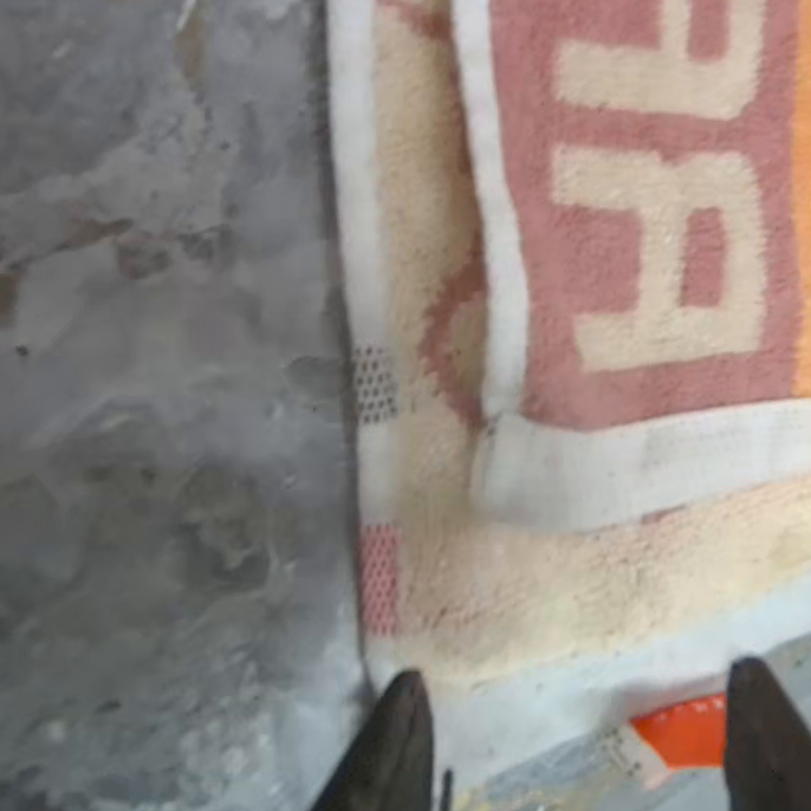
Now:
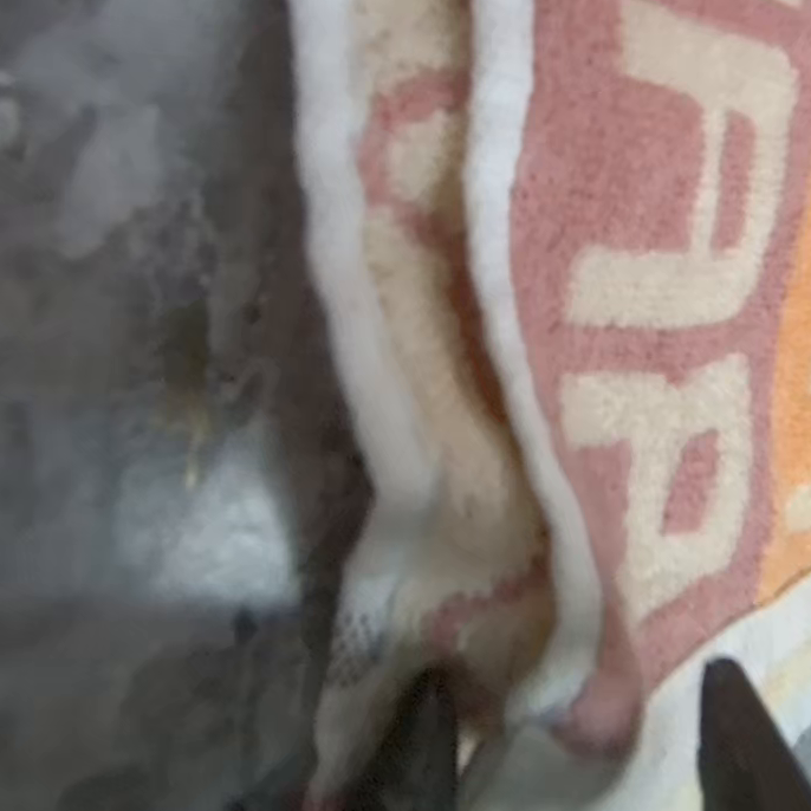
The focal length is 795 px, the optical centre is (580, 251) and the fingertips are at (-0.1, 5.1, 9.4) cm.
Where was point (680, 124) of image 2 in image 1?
out of view
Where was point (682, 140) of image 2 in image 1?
out of view
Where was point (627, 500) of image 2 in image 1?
[640, 265]
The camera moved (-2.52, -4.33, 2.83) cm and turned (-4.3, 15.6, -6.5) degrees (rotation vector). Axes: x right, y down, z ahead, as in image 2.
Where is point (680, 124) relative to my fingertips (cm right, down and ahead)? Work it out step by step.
Same point in image 1: out of view, so can't triangulate
Estimated depth ≈ 9.6 cm
Right of the camera = (x − centre x) × depth ÷ focal length = (680 − 580) × 9.6 ÷ 795 = 1.2 cm
Down from the camera = (y − centre y) × depth ÷ focal length = (124 − 251) × 9.6 ÷ 795 = -1.5 cm
Offset = (right, down, depth) − fingertips = (1.2, -1.5, 9.6) − (-0.1, 5.1, 9.4) = (1.3, -6.6, 0.2) cm
Between the fingers? no
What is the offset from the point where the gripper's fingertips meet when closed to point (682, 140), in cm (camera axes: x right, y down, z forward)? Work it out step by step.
Same point in image 1: out of view, so can't triangulate
Estimated depth ≈ 9.7 cm
Right of the camera = (x − centre x) × depth ÷ focal length = (682 − 580) × 9.7 ÷ 795 = 1.2 cm
Down from the camera = (y − centre y) × depth ÷ focal length = (140 − 251) × 9.7 ÷ 795 = -1.4 cm
Offset = (right, down, depth) − fingertips = (1.2, -1.4, 9.7) − (-0.1, 5.1, 9.4) = (1.3, -6.5, 0.3) cm
Between the fingers? no
